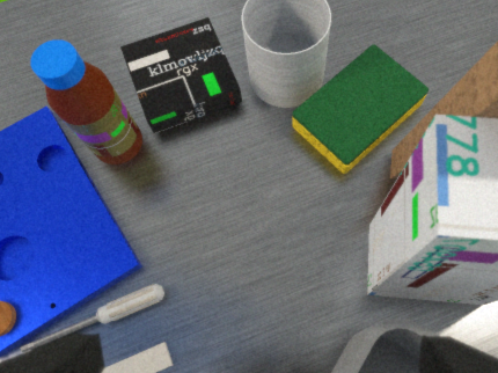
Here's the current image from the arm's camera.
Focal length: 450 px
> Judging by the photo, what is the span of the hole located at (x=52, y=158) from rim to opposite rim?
2.6 cm
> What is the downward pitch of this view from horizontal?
68°
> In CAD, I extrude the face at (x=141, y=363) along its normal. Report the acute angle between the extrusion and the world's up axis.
0°
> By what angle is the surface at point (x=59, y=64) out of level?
0°
